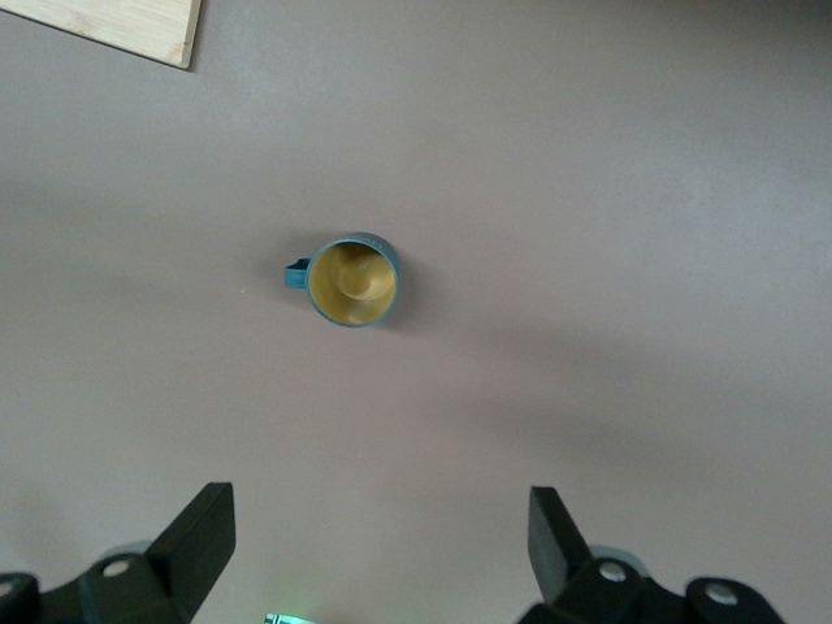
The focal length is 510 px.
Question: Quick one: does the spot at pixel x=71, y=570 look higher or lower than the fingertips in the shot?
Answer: lower

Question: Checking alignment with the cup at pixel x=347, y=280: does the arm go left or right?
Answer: left

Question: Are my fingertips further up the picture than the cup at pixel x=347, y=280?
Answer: no

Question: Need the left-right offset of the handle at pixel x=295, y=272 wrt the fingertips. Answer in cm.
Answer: left by 9.9 centimetres

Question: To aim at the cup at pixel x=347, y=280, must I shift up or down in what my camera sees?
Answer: up

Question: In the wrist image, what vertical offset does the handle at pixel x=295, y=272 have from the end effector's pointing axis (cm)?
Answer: up by 6.3 centimetres

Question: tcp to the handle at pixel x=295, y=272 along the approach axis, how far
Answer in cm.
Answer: approximately 30.4 centimetres

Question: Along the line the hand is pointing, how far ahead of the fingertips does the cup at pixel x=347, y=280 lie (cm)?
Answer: approximately 38.7 centimetres

